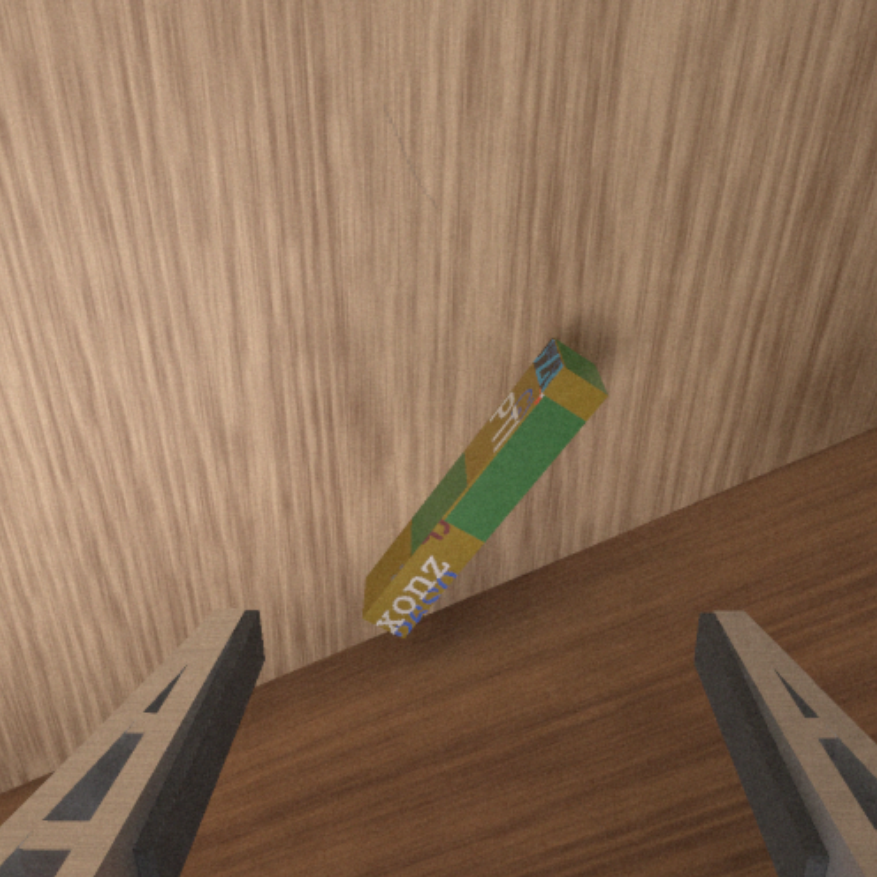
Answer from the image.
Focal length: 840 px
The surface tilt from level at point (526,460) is 0 deg.
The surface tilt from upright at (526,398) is 1 deg.
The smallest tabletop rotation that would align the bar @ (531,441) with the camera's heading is 36 deg.
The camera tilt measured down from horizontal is 61 deg.
